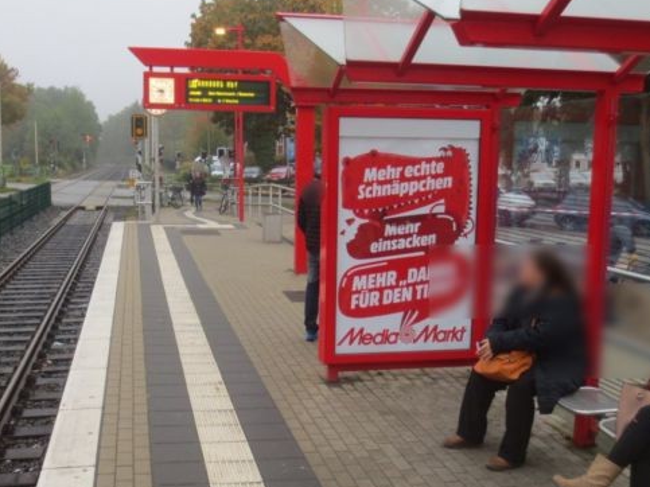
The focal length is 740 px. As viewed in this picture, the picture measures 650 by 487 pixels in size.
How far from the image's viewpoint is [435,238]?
6589 millimetres

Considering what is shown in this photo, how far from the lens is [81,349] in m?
7.90

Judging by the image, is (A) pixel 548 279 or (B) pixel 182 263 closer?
(A) pixel 548 279

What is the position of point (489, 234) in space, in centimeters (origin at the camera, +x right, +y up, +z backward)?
(145, 8, -668)

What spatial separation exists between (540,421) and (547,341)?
1567 millimetres

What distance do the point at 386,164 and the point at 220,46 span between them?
36792 millimetres

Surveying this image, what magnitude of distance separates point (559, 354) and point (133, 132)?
23.5 metres

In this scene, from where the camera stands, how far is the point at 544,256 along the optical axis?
4772mm

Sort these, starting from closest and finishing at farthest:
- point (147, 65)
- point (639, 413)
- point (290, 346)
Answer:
point (639, 413) < point (290, 346) < point (147, 65)

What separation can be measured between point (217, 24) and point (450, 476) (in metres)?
40.5

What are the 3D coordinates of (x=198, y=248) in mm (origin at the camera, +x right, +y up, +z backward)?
(-2965, -111, -17080)

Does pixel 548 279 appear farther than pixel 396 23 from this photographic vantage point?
No

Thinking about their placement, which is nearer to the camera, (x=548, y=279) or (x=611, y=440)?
(x=548, y=279)

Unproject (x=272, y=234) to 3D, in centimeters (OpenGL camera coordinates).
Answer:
(-131, 21, -1825)

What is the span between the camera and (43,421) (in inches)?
237

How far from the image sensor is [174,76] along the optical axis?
20536 mm

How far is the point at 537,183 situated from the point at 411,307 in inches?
59.4

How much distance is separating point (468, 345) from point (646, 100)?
2663mm

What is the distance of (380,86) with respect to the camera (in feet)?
27.7

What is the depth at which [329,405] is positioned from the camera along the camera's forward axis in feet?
20.4

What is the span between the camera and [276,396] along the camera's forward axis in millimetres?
6455

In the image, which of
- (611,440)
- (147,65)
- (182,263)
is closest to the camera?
(611,440)

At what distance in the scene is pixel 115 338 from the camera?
8.39 metres
